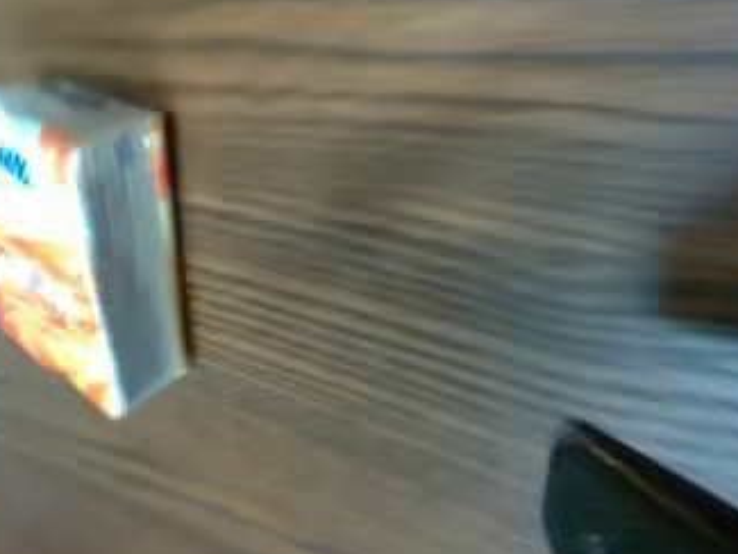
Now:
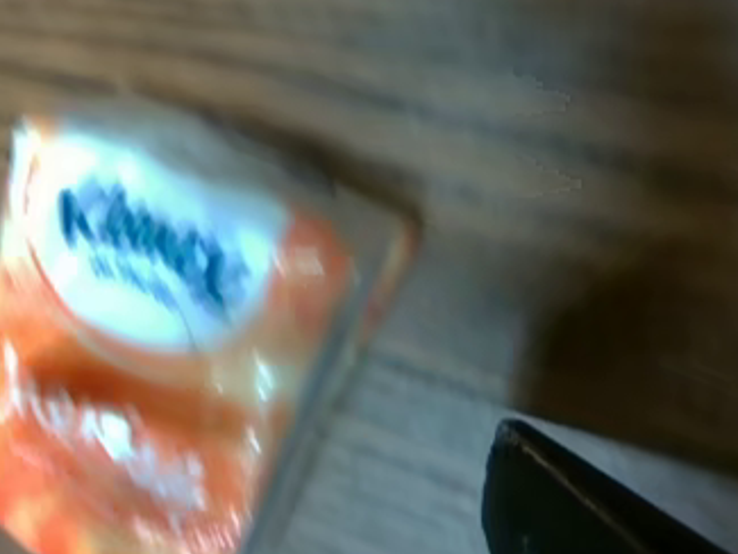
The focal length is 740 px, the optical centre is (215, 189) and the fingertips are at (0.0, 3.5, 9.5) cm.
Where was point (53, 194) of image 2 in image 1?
out of view
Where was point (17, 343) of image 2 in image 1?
out of view
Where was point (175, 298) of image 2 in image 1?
[19, 189]
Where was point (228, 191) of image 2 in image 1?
[20, 122]
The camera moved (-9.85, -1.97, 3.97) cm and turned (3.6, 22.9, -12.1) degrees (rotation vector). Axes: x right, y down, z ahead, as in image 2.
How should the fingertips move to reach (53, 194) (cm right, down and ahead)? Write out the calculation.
Same point in image 1: out of view, so can't triangulate
Depth ≈ 9.8 cm
Right of the camera = (x − centre x) × depth / focal length = (53 − 215) × 9.8 / 740 = -2.1 cm
Down from the camera = (y − centre y) × depth / focal length = (194 − 189) × 9.8 / 740 = 0.1 cm
From the fingertips = (right, down, depth) − fingertips = (-2.1, 0.1, 9.8) − (0.0, 3.5, 9.5) = (-2.1, -3.4, 0.3) cm
Between the fingers? no
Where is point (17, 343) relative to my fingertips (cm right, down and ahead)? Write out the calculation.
Same point in image 1: out of view, so can't triangulate
Depth ≈ 10.6 cm
Right of the camera = (x − centre x) × depth / focal length = (17 − 215) × 10.6 / 740 = -2.8 cm
Down from the camera = (y − centre y) × depth / focal length = (343 − 189) × 10.6 / 740 = 2.2 cm
From the fingertips = (right, down, depth) − fingertips = (-2.8, 2.2, 10.6) − (0.0, 3.5, 9.5) = (-2.8, -1.3, 1.1) cm
Between the fingers? no
